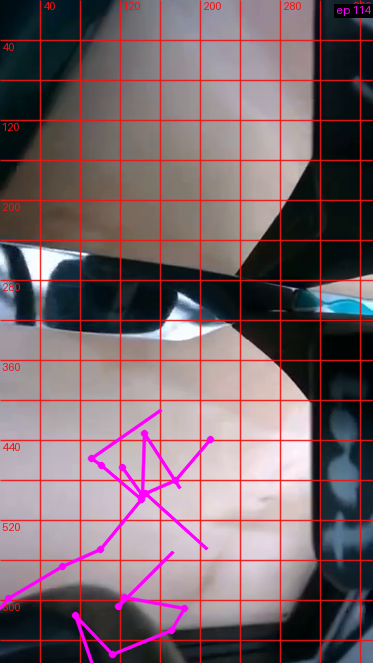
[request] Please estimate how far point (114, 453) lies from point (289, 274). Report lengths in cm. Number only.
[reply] 8.1
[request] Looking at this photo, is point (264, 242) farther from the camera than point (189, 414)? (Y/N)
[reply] N.
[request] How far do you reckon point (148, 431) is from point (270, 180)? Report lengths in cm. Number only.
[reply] 9.7
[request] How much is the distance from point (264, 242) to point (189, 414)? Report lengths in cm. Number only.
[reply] 7.1
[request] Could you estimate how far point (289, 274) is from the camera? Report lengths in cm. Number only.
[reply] 7.9
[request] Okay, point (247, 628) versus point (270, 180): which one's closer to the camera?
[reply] point (270, 180)
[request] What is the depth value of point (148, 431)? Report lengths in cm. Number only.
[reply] 11.7
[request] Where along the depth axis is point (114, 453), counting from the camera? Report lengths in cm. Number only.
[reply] 11.3
